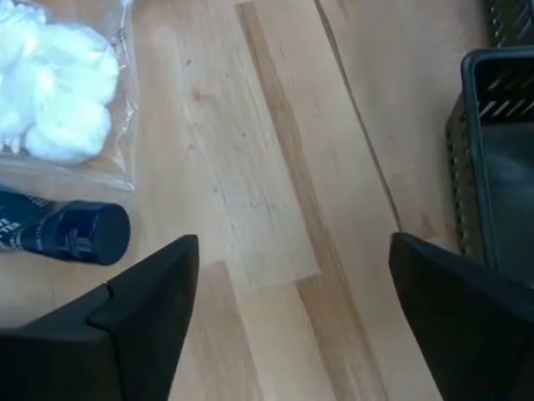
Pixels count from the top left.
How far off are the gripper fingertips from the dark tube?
12.5 centimeters
